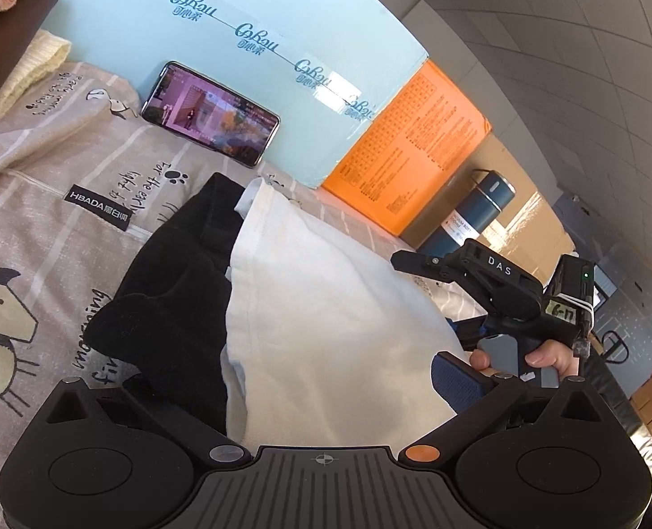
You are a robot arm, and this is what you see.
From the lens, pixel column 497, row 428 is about 7.1 centimeters away.
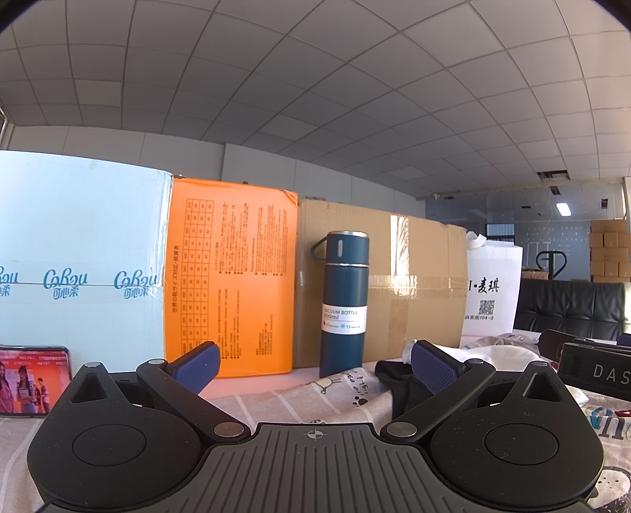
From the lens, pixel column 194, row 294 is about 38.0 centimeters away.
